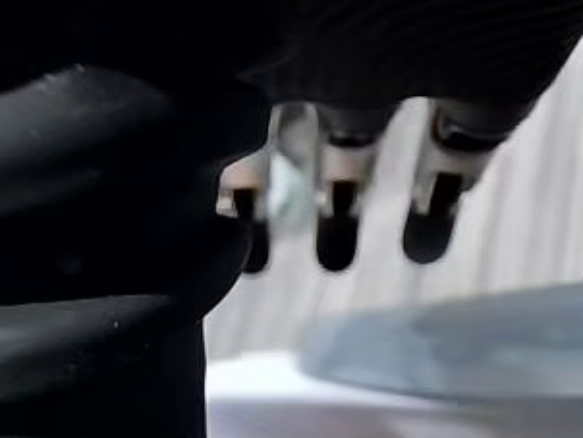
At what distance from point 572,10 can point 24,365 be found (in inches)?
3.34

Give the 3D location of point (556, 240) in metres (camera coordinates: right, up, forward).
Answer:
(0.344, -0.032, 0.794)

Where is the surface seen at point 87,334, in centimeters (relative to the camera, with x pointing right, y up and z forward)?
(-2.2, -1.2, 6.0)

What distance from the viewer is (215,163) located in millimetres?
69

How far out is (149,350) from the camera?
0.066m

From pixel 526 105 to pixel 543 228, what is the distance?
30.20 inches

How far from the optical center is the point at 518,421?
108mm

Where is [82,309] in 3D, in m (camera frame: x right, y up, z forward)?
(-0.022, -0.010, 0.061)

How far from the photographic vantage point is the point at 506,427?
4.33 inches

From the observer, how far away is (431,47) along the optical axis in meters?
0.090

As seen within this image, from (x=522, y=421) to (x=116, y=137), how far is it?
0.090 meters

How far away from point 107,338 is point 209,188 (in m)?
0.021

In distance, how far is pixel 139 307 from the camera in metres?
0.064

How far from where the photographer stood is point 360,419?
0.531ft

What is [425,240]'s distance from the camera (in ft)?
0.535

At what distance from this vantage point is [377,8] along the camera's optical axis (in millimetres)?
81
